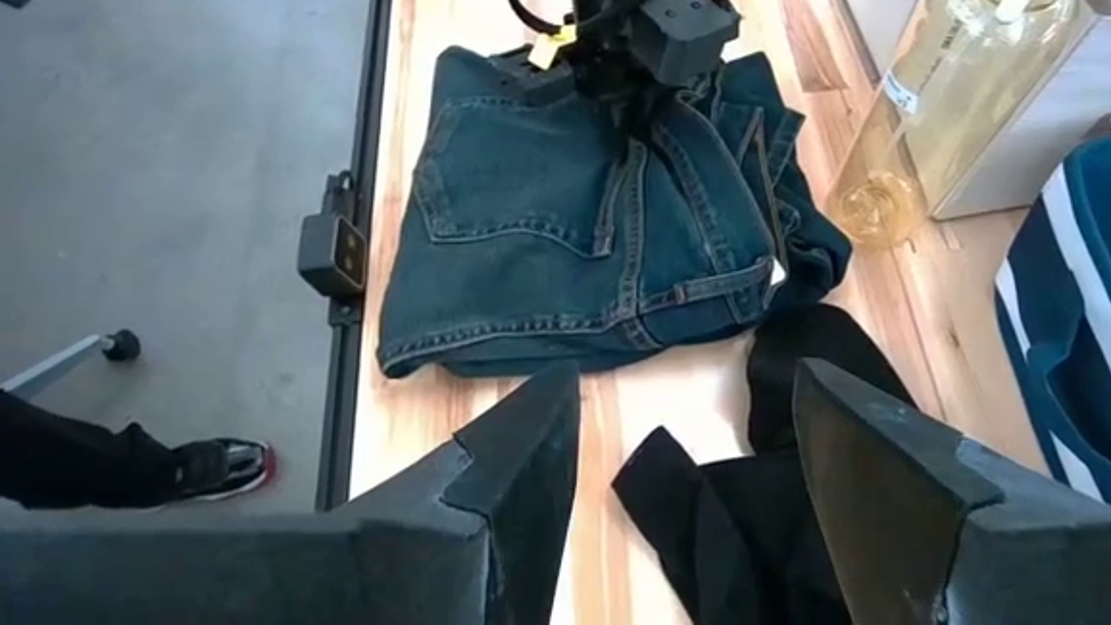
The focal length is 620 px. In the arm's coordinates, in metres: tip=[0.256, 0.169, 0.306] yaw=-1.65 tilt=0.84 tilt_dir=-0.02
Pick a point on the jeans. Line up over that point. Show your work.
Jeans: pixel (604, 247)
Spot straight below the gripper: (671, 537)
Error right in the image ~ -0.039 m
Error up in the image ~ 0.181 m
Image right, in the arm's axes = (cos(yaw), sin(yaw)) = (cos(-1.65), sin(-1.65)) = (-0.079, -0.997)
Image up, in the arm's axes = (-sin(yaw), cos(yaw)) = (0.997, -0.079)
Move = error right * image right + error up * image up = -0.039 * (-0.079, -0.997) + 0.181 * (0.997, -0.079) = (0.184, 0.025) m
Goal = tip + move = (0.256, 0.169) + (0.184, 0.025) = (0.440, 0.194) m
Length of the move = sqrt(0.184**2 + 0.025**2) = 0.186 m
Lined up before the move (within 0.02 m)? 0.186 >= 0.02, so no
